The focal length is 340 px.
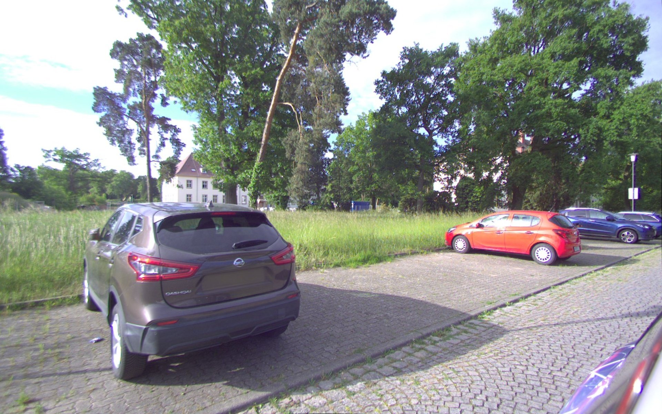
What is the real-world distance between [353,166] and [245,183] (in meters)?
26.3

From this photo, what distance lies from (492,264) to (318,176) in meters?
48.5

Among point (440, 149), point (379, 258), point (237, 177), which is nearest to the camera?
point (379, 258)

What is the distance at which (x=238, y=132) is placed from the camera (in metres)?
27.9

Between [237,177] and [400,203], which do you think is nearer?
[237,177]

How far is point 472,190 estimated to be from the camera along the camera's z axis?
57907 mm

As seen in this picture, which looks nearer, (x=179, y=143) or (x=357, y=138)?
(x=179, y=143)

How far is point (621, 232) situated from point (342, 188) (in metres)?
44.1

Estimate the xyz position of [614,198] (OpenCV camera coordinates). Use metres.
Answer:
(55.86, -0.83, 66.45)

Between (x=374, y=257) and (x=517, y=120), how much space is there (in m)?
33.8

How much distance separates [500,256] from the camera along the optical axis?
10.6m

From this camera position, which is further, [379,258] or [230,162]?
[230,162]

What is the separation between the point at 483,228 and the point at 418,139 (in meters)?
24.3

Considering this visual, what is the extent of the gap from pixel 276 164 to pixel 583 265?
24200 millimetres

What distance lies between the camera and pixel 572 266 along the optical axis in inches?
368

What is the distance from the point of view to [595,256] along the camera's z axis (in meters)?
11.0

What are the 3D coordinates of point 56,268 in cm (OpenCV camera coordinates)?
(-476, 111, 603)

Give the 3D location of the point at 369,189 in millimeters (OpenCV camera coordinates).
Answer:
(7702, -2239, 61183)

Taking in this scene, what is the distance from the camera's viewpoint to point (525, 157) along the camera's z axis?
36.2 metres

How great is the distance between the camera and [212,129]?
2871 centimetres

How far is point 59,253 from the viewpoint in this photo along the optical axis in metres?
6.47

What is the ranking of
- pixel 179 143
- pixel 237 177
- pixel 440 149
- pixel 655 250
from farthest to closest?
pixel 179 143, pixel 440 149, pixel 237 177, pixel 655 250

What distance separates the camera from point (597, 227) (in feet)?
55.5
